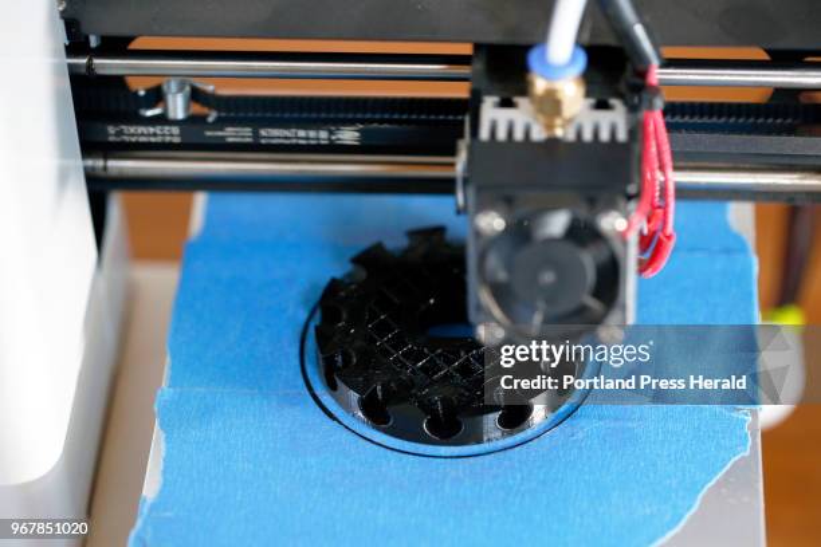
### distance from camera to the red wire bundle at (655, 193), in metres? Number only.
0.394

### Estimate depth: the spot at (717, 330). Give it in metres. Number only.
0.450

### Report the depth value at the smooth metal rod at (266, 70). Give it in metres. Number only.
0.422

### Depth of the blue pneumatic fitting at (557, 69) from the viewer, in metres? Number only.
0.368

### How far does the spot at (511, 402) sit from the blue pneumatic fitting at (557, 69), in metres? Number only.
0.089

### What distance is the spot at (511, 402) from the camera at, in metres? Number only.
0.421

### Can you estimate how far the smooth metal rod at (266, 70) is from the red wire bundle at (655, 193), in metres? Number only.
0.094

